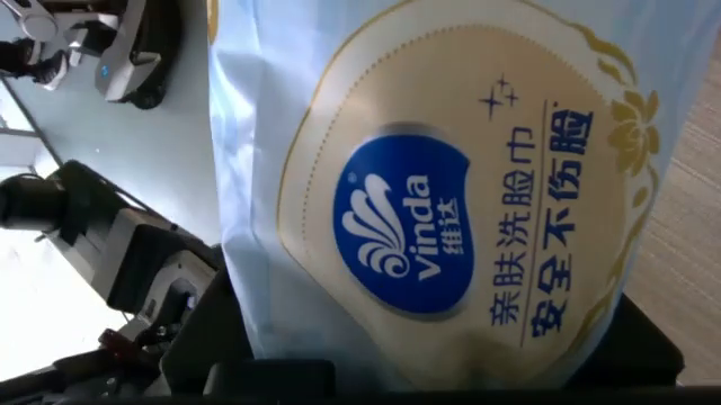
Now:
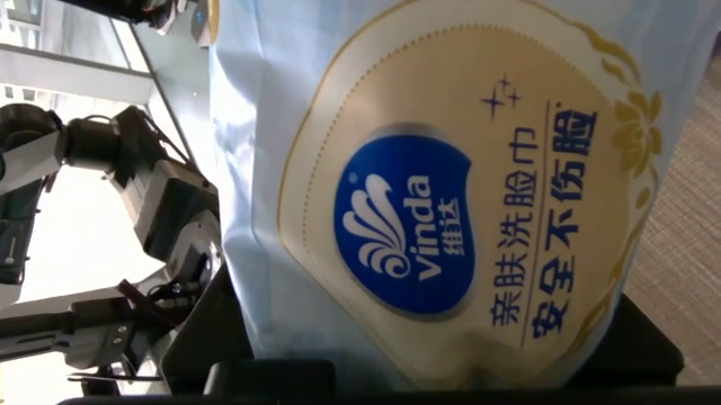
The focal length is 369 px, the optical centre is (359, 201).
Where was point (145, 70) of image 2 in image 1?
[28, 128]
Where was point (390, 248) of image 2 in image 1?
moved
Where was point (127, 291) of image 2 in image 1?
[111, 340]
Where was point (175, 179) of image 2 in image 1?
[143, 225]
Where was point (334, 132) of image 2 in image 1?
moved
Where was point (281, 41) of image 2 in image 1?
moved
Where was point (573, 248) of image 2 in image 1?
moved
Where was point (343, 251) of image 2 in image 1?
moved
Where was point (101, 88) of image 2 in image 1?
out of view
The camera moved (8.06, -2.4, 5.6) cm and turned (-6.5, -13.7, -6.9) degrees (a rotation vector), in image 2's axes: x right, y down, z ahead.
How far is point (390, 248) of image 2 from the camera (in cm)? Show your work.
In image 1: it moved, so can't triangulate
Depth by eye ≈ 6.4 cm
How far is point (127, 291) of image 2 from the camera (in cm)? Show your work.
In image 1: (111, 340)
Lens distortion: small
Corrected for the turn = (111, 340) rotated by (6.5, 13.7, 6.9) degrees = (218, 260)
Disparity in x = 218 - 127 = 91 px
Pixels from centre = 218 - 359 = -141 px
Depth = (focal length · move right - pixels from centre · move ahead) / disparity = (369 · 8.06 - (-141) · 5.6) / 91 = (2974.14 - (-789.6)) / 91 = 3763.74 / 91 = 41.4 cm
